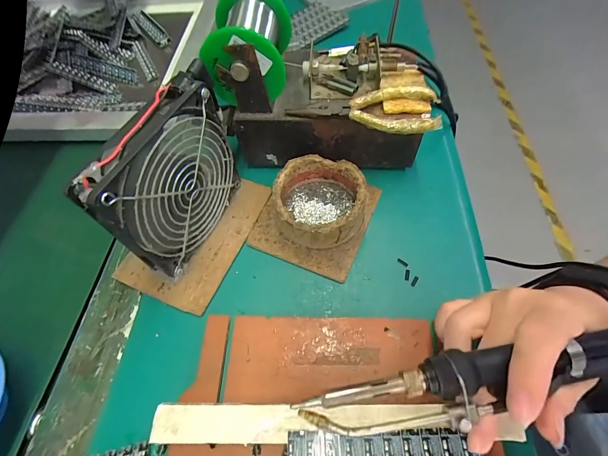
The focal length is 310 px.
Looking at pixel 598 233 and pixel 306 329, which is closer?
pixel 306 329

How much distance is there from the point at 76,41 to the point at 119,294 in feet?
1.482

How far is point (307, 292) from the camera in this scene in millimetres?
268

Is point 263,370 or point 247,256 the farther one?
point 247,256

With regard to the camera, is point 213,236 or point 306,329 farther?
point 213,236

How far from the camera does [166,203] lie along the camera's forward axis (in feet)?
0.758

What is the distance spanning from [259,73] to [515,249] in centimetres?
124.1

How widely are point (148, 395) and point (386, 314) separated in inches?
7.64

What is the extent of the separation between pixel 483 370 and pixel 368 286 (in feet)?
0.394

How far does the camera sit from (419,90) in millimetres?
276

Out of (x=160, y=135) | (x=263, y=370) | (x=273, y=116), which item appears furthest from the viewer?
(x=273, y=116)

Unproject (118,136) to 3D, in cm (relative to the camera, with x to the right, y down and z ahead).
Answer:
(-22.8, -11.2, 38.2)

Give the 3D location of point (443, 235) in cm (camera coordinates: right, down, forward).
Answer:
(13.7, 0.8, 30.6)

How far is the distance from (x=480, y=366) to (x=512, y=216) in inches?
49.40

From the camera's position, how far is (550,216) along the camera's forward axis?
1.148m

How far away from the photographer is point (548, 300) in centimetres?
17.6

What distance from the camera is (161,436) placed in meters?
0.187

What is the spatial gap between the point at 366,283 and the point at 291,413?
4.76 inches

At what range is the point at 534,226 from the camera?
1154 mm

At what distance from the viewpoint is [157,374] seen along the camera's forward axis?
24.1cm

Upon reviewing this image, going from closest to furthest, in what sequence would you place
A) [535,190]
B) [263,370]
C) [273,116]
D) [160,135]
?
[160,135]
[263,370]
[273,116]
[535,190]

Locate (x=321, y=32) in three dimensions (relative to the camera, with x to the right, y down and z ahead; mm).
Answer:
(26, -289, 460)

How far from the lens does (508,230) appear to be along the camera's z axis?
1180mm
